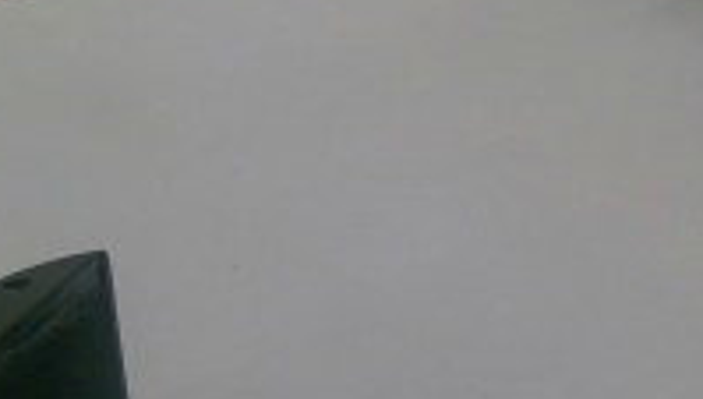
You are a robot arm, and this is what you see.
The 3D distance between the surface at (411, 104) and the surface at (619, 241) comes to 0.109 m.
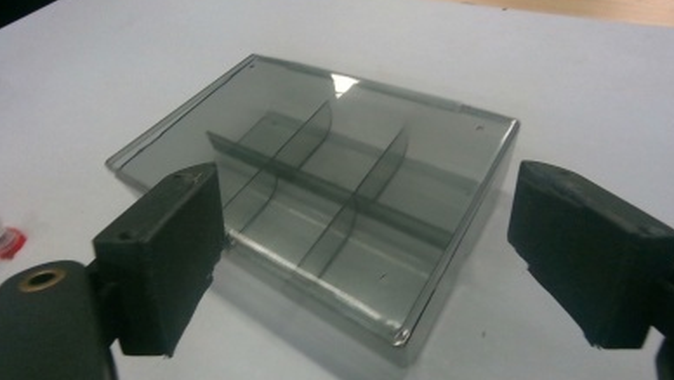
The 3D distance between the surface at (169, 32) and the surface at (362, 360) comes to 0.420 m.
